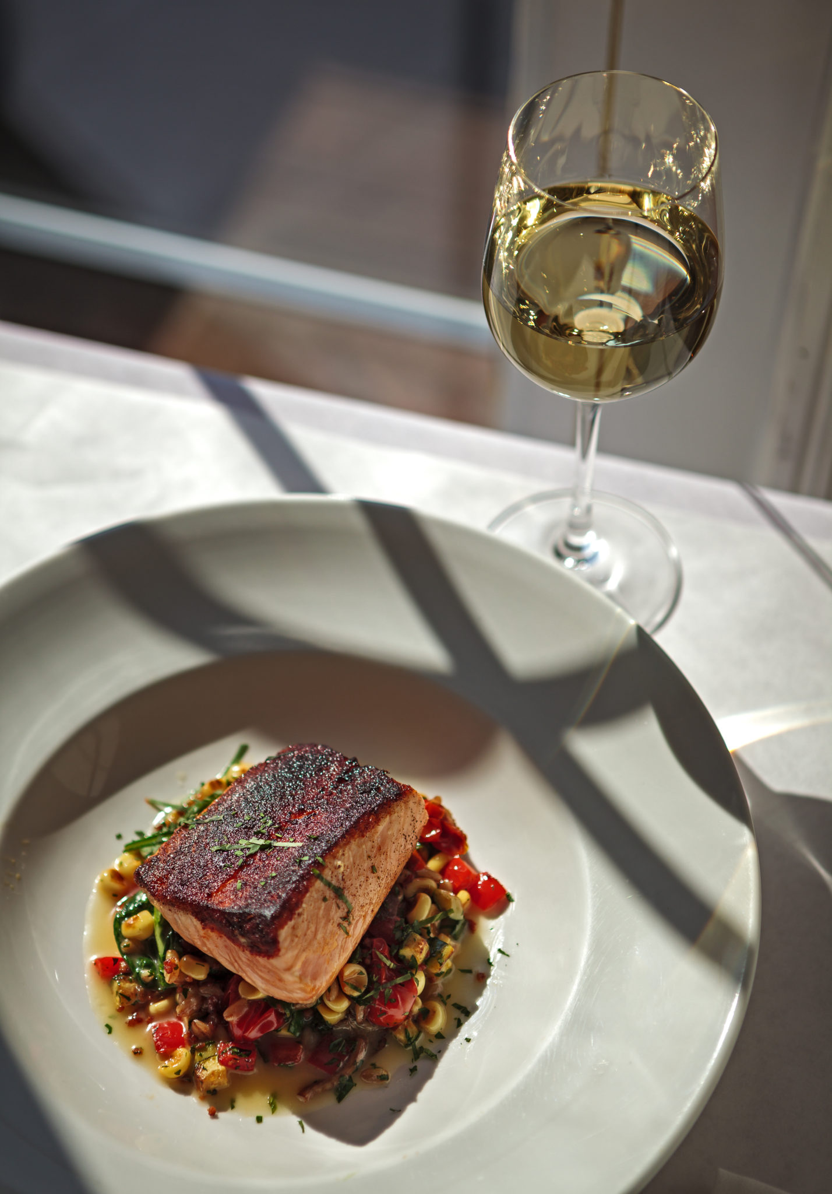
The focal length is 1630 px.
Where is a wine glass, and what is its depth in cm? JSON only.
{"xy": [606, 295], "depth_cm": 56.4}
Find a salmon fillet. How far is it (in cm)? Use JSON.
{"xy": [288, 882], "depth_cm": 50.3}
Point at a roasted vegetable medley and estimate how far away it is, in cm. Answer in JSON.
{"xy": [279, 1031], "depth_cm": 51.6}
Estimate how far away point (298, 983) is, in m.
0.50
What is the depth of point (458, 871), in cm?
55.0
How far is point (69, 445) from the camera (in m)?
0.72
